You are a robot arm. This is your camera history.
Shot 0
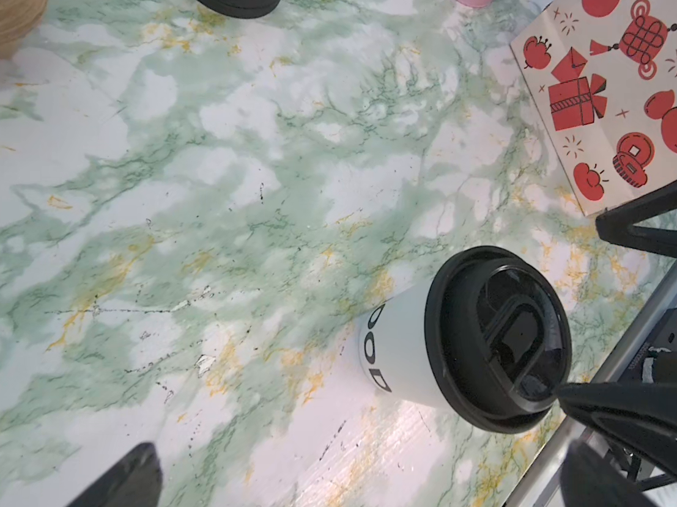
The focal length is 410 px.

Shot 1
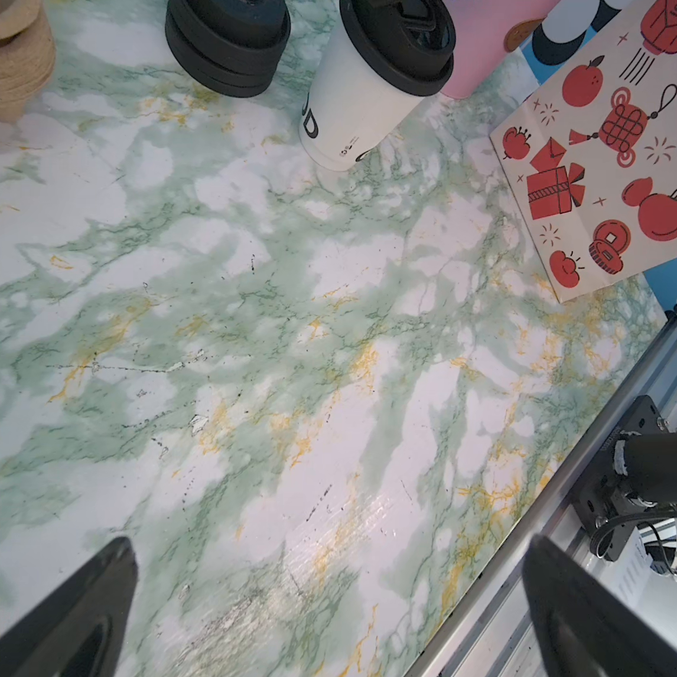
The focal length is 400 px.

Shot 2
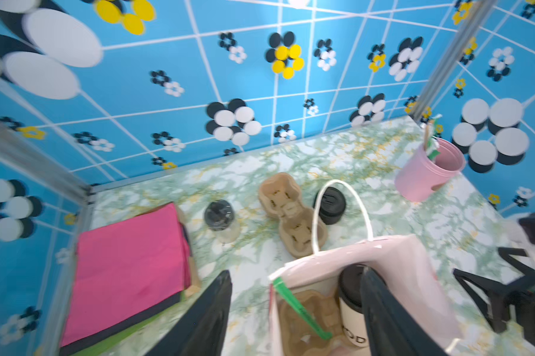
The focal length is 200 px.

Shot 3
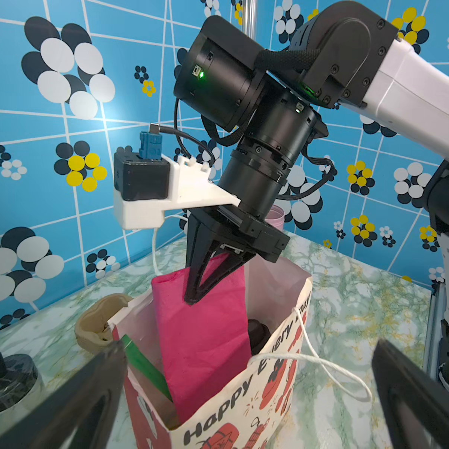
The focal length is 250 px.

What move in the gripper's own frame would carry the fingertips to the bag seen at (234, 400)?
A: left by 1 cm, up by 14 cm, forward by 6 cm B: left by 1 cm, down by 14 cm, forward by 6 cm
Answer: B: left by 1 cm, down by 14 cm, forward by 6 cm
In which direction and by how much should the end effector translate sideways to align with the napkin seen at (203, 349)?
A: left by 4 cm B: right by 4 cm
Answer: A: left by 4 cm
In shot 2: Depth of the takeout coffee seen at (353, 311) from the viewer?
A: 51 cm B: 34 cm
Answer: B: 34 cm
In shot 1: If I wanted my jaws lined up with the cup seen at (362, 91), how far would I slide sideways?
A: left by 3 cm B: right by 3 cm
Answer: B: right by 3 cm
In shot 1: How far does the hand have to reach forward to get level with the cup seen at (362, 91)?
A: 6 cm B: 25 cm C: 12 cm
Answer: B: 25 cm
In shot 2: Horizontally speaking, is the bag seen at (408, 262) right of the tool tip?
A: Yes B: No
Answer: A: Yes
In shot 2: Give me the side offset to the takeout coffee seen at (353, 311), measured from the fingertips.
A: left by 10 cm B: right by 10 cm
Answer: B: right by 10 cm
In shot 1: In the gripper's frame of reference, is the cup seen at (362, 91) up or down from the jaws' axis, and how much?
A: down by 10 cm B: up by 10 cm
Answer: B: up by 10 cm
